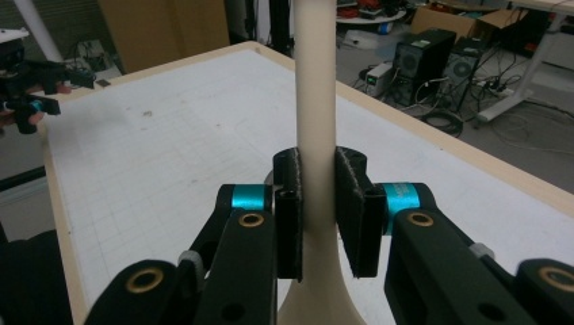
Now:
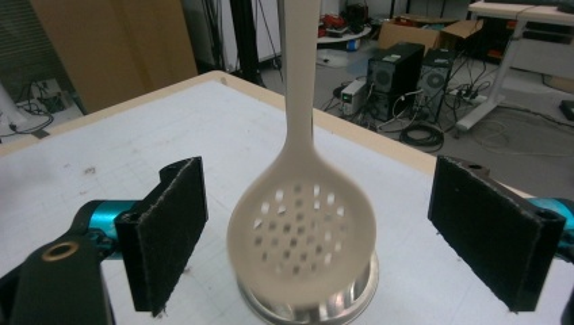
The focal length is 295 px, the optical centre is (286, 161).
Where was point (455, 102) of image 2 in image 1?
[480, 93]
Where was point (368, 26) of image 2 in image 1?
[403, 10]
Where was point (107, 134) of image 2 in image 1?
[159, 87]
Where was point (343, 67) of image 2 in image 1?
[372, 49]
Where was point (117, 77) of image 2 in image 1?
[155, 43]
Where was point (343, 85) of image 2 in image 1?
[369, 68]
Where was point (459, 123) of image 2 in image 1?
[480, 114]
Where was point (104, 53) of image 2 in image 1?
[145, 18]
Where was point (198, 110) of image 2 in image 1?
[235, 73]
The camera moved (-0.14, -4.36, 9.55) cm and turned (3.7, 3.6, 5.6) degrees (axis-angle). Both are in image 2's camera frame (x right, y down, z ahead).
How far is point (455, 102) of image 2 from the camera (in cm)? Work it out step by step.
In image 1: (480, 93)
Lens distortion: small
With the camera's turn undone = (480, 93) rotated by (-3.7, -3.6, -5.6) degrees = (446, 98)
Disparity in x = 446 - 455 = -9 px, too small to triangulate
Depth by eye ~ 183.2 cm
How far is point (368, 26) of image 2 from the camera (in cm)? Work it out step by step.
In image 1: (403, 10)
Lens distortion: small
With the camera's turn undone = (403, 10) rotated by (-3.7, -3.6, -5.6) degrees = (365, 27)
Disparity in x = 365 - 368 = -3 px, too small to triangulate
Depth by eye ~ 296.7 cm
